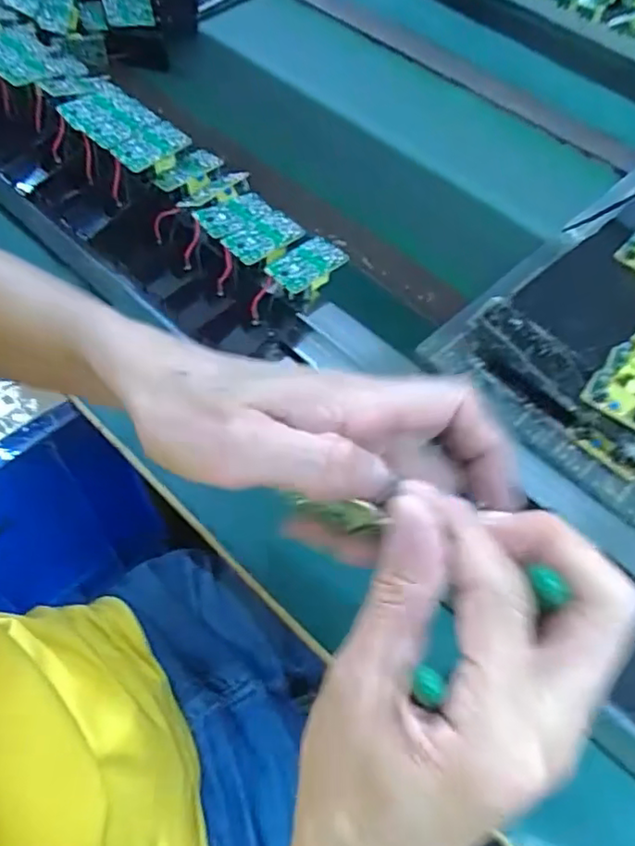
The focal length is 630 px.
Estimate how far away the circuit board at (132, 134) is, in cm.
56.5
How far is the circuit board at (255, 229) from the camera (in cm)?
53.4
